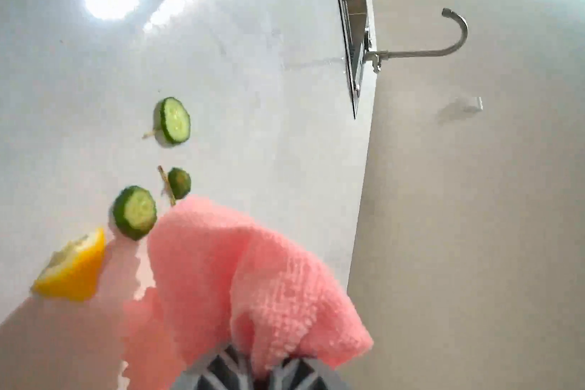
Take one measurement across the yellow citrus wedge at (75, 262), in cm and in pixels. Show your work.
Actual size ≈ 2.3 cm
Edges: (51, 257), (101, 268)
Size in the image = √((101 − 51)² + (268 − 257)²) = 51 px
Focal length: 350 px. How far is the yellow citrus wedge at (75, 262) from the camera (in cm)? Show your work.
Distance from the camera = focal length × actual size / size in the image = 350 × 2.3 / 51 = 15.8 cm
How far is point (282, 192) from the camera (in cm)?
40.5
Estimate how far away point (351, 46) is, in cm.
86.1
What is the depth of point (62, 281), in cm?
14.4
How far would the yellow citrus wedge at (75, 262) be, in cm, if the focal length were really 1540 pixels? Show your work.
Distance from the camera = focal length × actual size / size in the image = 1540 × 2.3 / 51 = 69.5 cm
